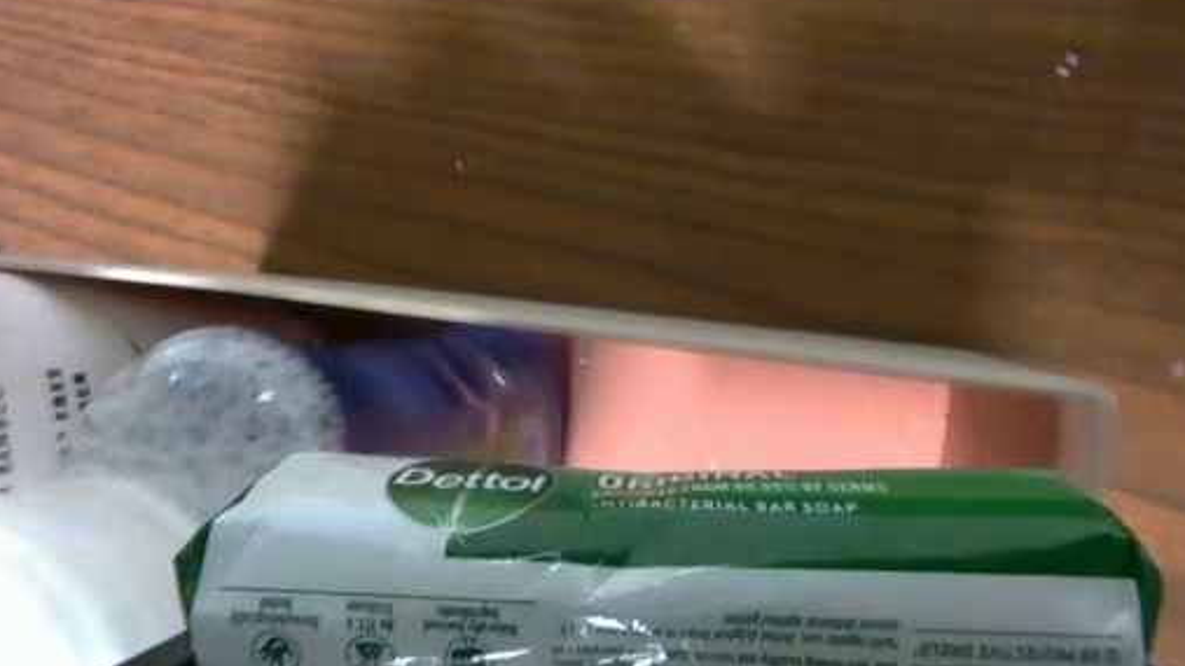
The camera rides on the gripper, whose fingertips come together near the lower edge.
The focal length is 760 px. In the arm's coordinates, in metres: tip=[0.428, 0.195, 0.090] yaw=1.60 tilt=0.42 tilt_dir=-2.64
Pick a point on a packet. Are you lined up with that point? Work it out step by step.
Packet: pixel (496, 632)
Spot straight below the gripper: (646, 660)
Gap right in the image ≈ -0.008 m
Gap up in the image ≈ 0.013 m
Image right, in the arm's axes = (cos(yaw), sin(yaw)) = (cos(1.60), sin(1.60)) = (-0.029, 1.000)
Image up, in the arm's axes = (-sin(yaw), cos(yaw)) = (-1.000, -0.029)
Move = gap right × image right + gap up × image up = -0.008 × (-0.029, 1.000) + 0.013 × (-1.000, -0.029) = (-0.013, -0.008) m
New position = tip + move = (0.428, 0.195) + (-0.013, -0.008) = (0.415, 0.187) m
Length of the move = √((-0.013)² + (-0.008)²) = 0.015 m
Lined up (within 0.02 m)? 0.015 < 0.02, so yes
